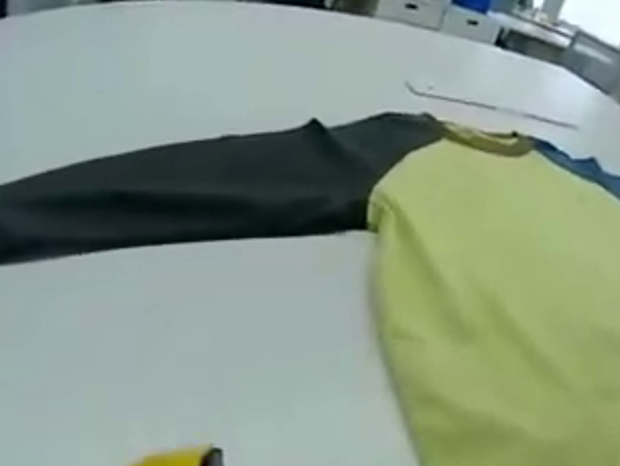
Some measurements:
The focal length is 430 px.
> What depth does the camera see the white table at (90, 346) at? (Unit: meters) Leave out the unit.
0.181
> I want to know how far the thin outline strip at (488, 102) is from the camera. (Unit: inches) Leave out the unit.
22.5
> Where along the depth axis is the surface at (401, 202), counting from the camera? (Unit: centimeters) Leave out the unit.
29.1
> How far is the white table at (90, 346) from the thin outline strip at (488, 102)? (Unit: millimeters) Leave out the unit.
585
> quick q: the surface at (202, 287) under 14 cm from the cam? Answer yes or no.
no
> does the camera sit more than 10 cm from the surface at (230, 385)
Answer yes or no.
yes
